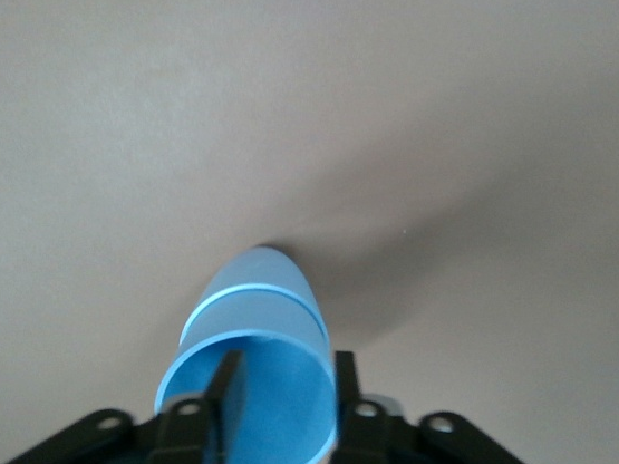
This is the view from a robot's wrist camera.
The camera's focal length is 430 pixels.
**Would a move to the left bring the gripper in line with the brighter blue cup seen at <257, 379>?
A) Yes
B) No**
A

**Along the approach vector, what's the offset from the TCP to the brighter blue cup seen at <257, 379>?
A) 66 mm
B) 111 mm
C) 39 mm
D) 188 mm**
A

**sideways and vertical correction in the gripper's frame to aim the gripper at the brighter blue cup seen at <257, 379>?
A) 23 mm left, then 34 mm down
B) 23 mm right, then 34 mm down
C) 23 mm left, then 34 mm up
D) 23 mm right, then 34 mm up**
A

